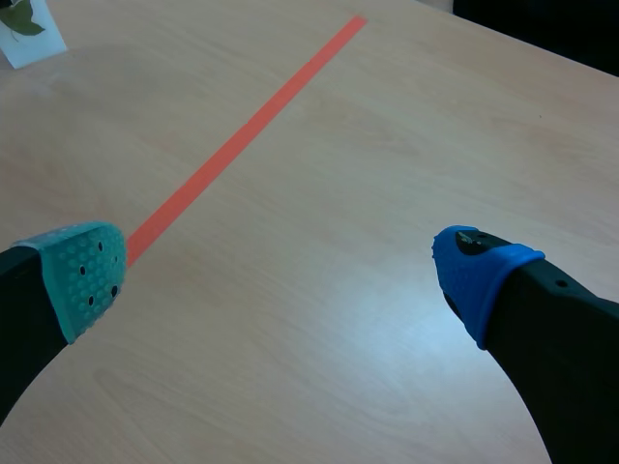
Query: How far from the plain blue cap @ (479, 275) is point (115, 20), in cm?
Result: 57.1 cm
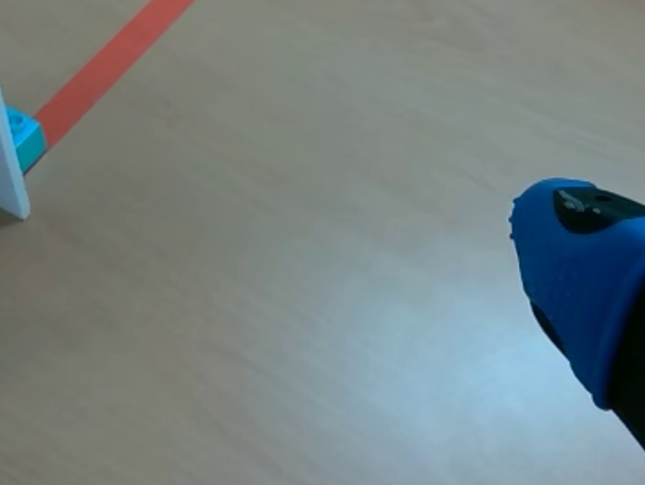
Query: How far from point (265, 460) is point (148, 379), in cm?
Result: 5.9 cm
